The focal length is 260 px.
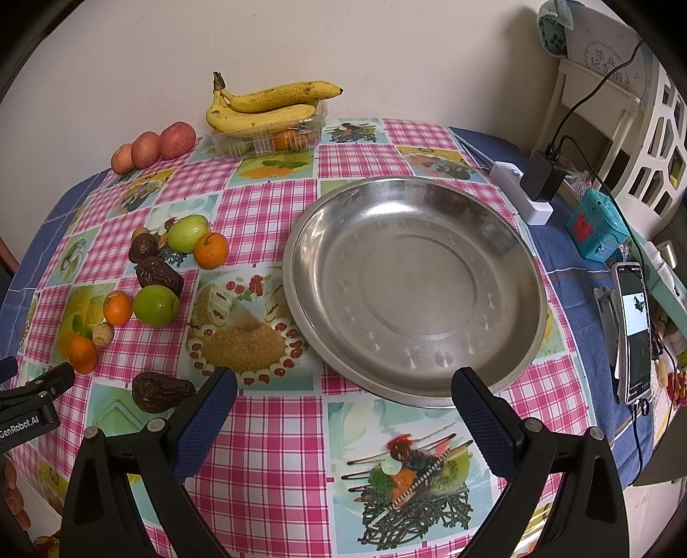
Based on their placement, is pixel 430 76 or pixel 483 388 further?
pixel 430 76

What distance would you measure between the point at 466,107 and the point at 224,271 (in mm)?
559

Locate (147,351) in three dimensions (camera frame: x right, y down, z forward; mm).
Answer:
(-180, 52, 192)

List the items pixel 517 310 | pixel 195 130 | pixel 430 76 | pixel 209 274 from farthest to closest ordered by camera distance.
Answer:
1. pixel 195 130
2. pixel 430 76
3. pixel 209 274
4. pixel 517 310

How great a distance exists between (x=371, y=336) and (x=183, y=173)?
390mm

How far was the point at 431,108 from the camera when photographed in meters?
0.420

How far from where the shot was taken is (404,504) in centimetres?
13.1

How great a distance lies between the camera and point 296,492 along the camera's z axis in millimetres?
136

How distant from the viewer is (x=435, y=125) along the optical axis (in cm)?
42.2

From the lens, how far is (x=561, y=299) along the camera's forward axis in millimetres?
221

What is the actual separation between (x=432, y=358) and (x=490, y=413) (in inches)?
5.11

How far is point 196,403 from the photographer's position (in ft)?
0.243

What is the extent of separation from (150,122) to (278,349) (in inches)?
23.63

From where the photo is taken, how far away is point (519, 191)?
11.33 inches

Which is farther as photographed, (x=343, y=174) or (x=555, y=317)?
(x=343, y=174)

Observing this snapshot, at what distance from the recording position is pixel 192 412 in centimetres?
7.0

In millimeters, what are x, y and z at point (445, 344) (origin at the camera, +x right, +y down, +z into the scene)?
(85, 41, 203)

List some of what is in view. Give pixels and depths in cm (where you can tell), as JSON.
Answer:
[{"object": "teal toy", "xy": [599, 230]}, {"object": "phone", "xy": [633, 333]}, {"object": "dark fruit", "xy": [161, 392], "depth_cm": 15.2}, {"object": "clear plastic box", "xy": [260, 143]}, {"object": "empty steel plate", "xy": [414, 288], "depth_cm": 23.1}]
